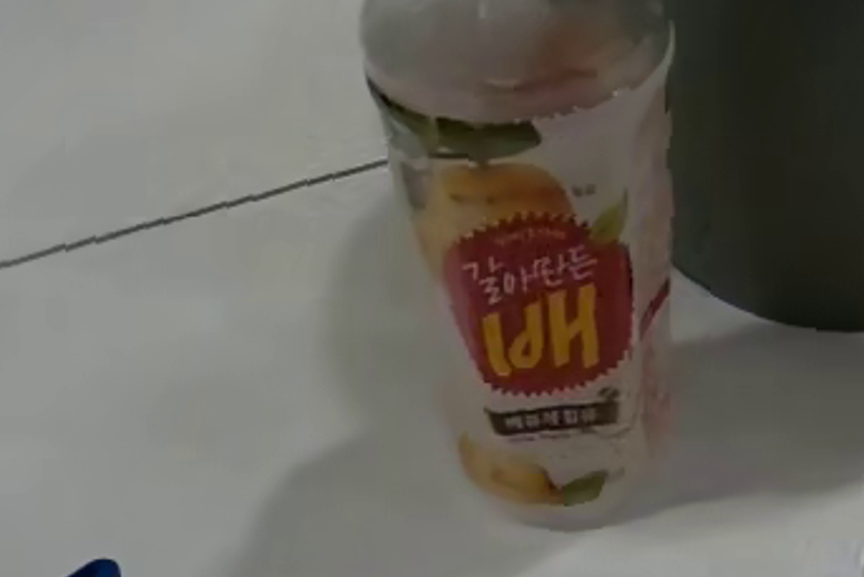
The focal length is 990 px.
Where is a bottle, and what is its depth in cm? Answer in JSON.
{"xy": [520, 59], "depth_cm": 19.5}
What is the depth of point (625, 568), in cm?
28.1
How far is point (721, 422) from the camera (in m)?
0.32
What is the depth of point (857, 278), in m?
0.32
